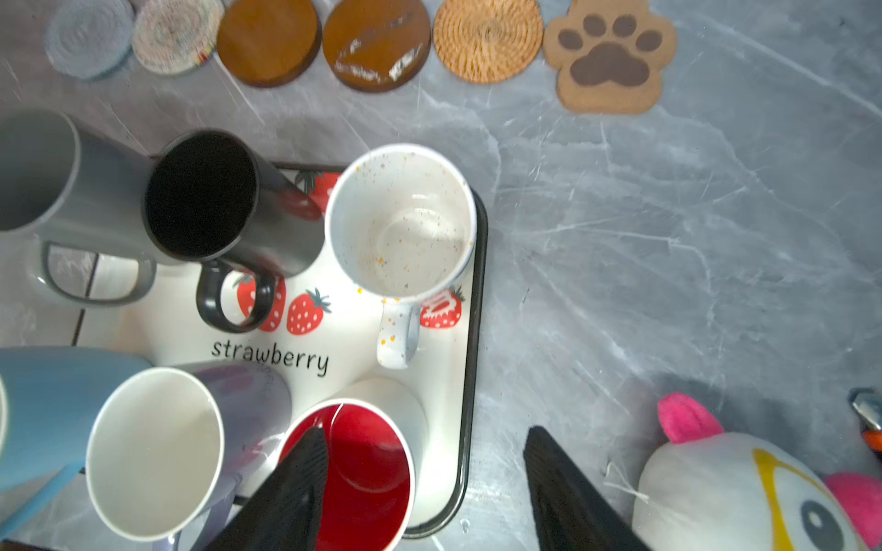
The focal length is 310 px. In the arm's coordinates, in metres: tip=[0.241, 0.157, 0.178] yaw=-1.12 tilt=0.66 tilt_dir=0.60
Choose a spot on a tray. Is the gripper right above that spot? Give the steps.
Tray: at (449, 362)
Going straight down, the gripper lands at: (450, 370)
Error right in the picture ≈ -0.001 m
Error up in the picture ≈ 0.006 m
Picture right, in the arm's axes = (cos(yaw), sin(yaw)) = (cos(-1.12), sin(-1.12)) = (0.436, -0.900)
Picture up, in the arm's axes = (-sin(yaw), cos(yaw)) = (0.900, 0.436)
Move = error right × picture right + error up × picture up = -0.001 × (0.436, -0.900) + 0.006 × (0.900, 0.436) = (0.005, 0.004) m
New position = tip + move = (0.241, 0.157) + (0.005, 0.004) = (0.246, 0.161) m
Distance to move = √(0.005² + 0.004²) = 0.006 m
Lined up (within 0.02 m)? 0.006 < 0.02, so yes
